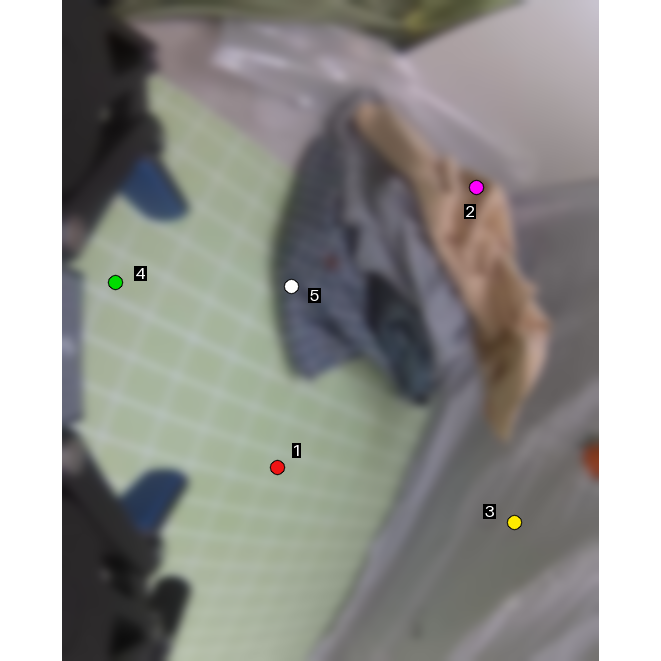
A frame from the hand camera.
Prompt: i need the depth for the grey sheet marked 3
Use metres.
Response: 0.446 meters

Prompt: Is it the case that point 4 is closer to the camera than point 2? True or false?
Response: True

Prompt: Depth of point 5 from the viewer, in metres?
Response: 0.378 meters

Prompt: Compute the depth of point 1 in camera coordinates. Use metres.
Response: 0.403 meters

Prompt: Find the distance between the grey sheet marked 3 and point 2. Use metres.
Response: 0.446 meters

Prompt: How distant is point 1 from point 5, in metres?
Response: 0.201 meters

